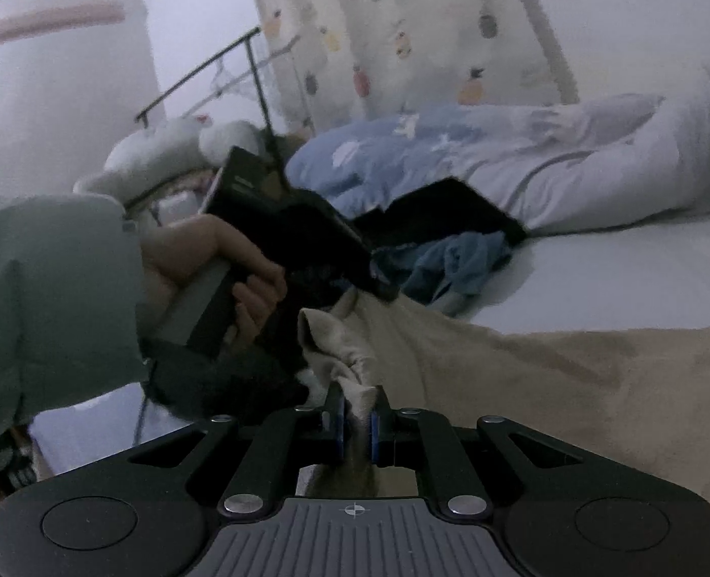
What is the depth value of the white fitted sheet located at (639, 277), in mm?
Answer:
Approx. 428 millimetres
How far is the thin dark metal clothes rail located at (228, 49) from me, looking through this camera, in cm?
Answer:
Approx. 140.9 centimetres
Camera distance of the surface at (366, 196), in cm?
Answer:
Approx. 87.2 centimetres
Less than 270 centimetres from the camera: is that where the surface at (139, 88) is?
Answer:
Yep
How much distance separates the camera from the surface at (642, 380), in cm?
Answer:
Approx. 25.2 centimetres
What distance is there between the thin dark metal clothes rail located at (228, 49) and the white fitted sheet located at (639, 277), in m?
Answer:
Approx. 1.763 metres
